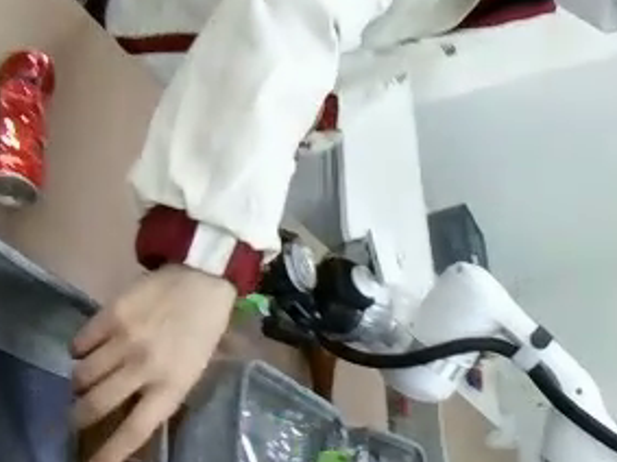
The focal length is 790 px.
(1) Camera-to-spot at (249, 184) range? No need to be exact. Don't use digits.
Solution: Twenty-two inches
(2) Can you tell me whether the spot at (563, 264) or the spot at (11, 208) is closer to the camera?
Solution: The spot at (11, 208)
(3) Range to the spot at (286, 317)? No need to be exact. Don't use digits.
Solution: Thirty-six inches
